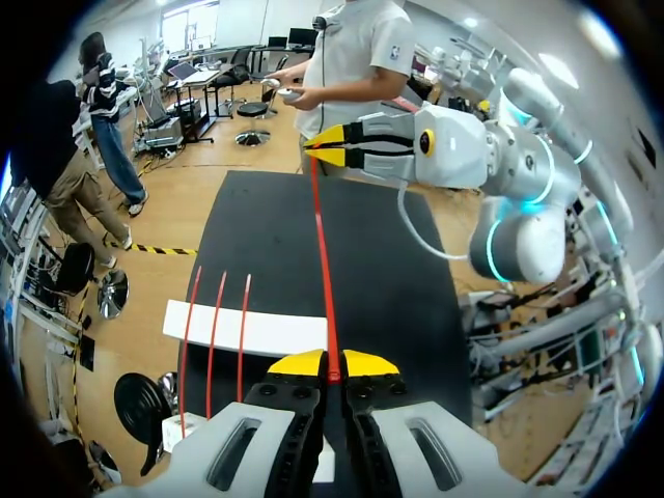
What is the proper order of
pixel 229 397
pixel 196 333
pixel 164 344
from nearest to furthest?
pixel 196 333 < pixel 229 397 < pixel 164 344

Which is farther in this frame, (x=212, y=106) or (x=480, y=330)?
(x=212, y=106)

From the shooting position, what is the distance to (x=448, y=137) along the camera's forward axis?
152 millimetres

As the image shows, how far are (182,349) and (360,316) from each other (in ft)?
1.297

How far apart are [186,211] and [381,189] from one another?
1481 mm

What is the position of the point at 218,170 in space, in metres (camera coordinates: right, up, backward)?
(-1.059, 0.766, -1.651)

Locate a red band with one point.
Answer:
(323, 260)

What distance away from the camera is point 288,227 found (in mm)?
550

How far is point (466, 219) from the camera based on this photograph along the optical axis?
6.735ft

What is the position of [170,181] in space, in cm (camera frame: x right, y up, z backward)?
(-151.0, 68.5, -148.8)

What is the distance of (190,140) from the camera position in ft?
5.726

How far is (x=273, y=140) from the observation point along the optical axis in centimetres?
202.6

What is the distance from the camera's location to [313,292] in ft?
1.570

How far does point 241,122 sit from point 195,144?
2.131 feet

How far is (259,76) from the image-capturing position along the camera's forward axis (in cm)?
174.1

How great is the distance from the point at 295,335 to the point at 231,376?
18.6 centimetres

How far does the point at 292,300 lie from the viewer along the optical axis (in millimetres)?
457

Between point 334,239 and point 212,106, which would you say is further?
point 212,106
